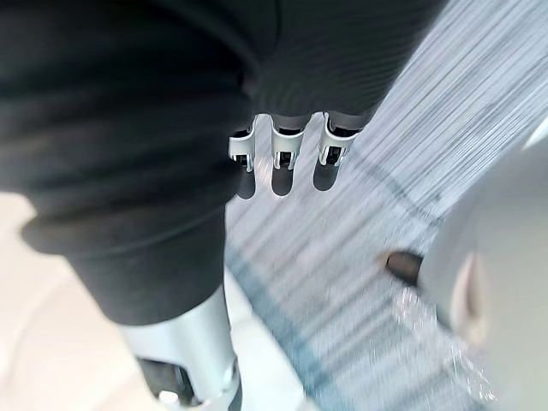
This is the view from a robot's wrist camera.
> Find the depth of the spot at pixel (x=68, y=251).
I'd estimate 2.1 inches.
> Find which of the spot at pixel (x=287, y=217) and the spot at pixel (x=404, y=217) lies farther from the camera.
The spot at pixel (x=287, y=217) is the farther one.
> Checking: how far is the spot at pixel (x=408, y=91) from my camera right now?
Looks like 20.9 inches.
